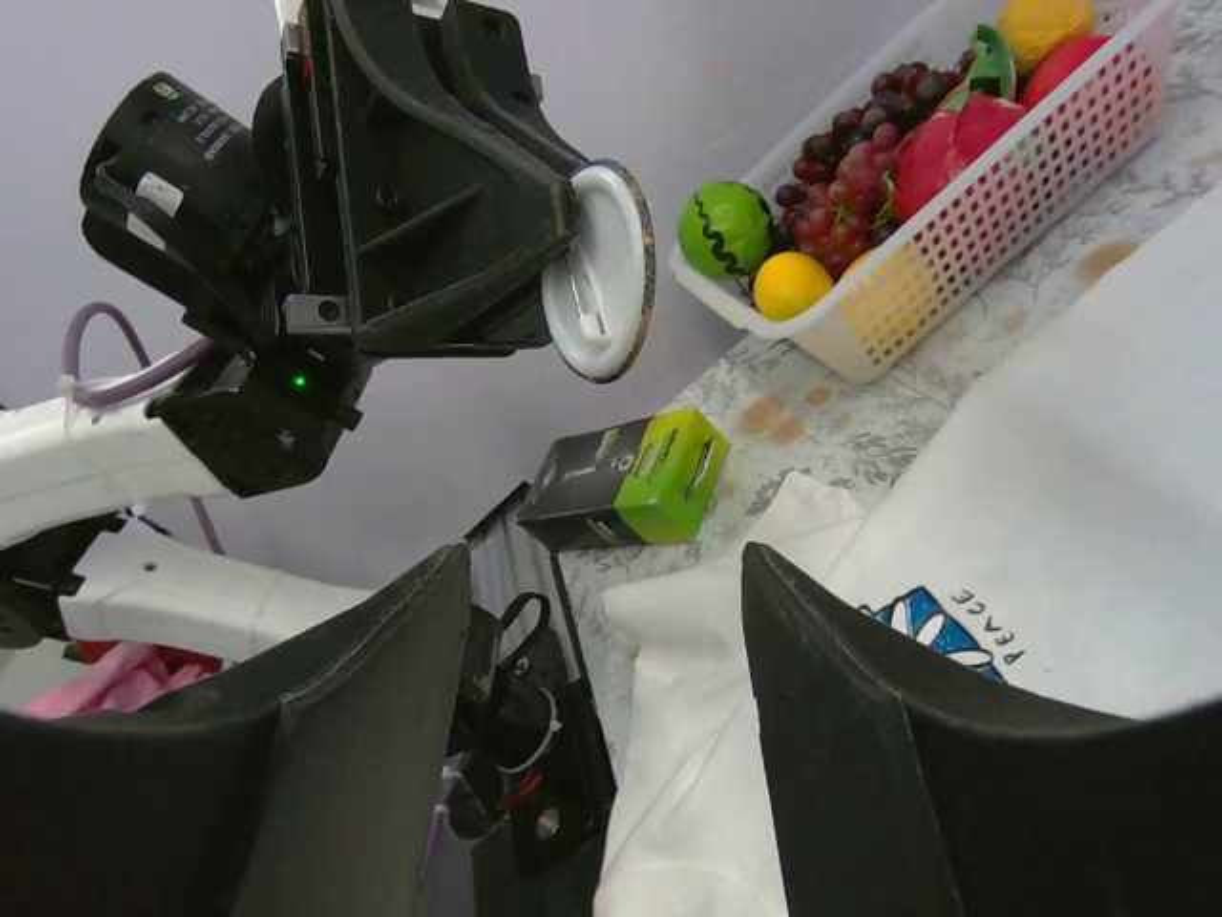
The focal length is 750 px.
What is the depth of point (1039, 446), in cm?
42.2
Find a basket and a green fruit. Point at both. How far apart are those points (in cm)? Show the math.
Basket: at (1100, 115), depth ≈ 48.0 cm
Green fruit: at (728, 218), depth ≈ 61.0 cm
Offset across the image ≈ 22.3 cm
Depth offset = 61.0 − 48.0 = 13.0 cm
Total distance = √(offset across the image² + depth offset²) = √(22.3² + 13.0²) = 25.8 cm
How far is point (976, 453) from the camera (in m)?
0.441
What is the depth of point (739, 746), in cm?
42.2
